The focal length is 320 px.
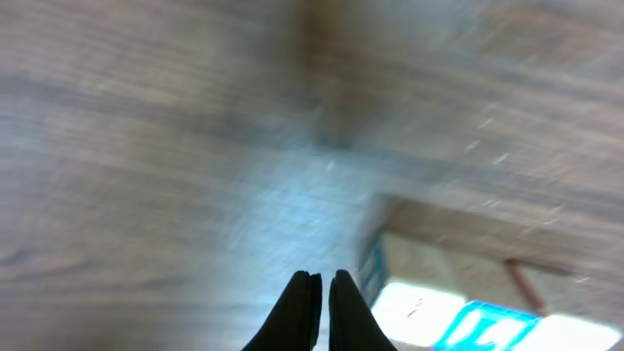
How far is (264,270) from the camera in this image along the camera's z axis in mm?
156

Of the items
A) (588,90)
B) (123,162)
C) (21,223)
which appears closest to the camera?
(588,90)

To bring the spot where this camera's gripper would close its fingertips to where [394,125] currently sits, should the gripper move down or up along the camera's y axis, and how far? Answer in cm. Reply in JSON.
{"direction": "up", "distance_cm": 5.2}

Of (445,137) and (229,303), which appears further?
(229,303)

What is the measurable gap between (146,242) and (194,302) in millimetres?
44

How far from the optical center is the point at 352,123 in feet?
0.386

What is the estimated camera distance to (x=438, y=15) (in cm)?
9.9

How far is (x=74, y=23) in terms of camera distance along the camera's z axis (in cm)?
10.8

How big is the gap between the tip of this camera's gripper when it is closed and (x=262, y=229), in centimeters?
5.5

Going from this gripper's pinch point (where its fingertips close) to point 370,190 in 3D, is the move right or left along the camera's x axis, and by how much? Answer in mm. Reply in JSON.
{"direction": "right", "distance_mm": 24}

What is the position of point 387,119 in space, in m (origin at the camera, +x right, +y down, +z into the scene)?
(0.027, -0.021, 0.116)

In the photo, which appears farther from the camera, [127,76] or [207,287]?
[207,287]

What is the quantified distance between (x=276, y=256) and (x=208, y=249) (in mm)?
33

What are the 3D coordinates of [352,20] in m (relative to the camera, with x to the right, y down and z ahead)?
(0.013, -0.050, 0.102)

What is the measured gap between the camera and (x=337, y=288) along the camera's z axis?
0.260ft

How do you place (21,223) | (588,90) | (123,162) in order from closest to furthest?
(588,90) → (123,162) → (21,223)

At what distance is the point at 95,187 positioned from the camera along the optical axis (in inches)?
5.51

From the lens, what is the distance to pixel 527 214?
13.0 cm

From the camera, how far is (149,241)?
0.500ft

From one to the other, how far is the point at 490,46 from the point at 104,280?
20.6 centimetres

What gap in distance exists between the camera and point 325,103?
4.53 inches

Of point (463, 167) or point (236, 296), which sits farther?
point (236, 296)

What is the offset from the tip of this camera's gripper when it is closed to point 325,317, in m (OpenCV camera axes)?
(0.007, 0.042, 0.073)

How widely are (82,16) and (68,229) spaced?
0.331 feet

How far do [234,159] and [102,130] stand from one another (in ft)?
0.177

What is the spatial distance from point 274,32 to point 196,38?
0.027 meters

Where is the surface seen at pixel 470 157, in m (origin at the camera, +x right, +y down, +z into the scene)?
(0.060, -0.007, 0.121)
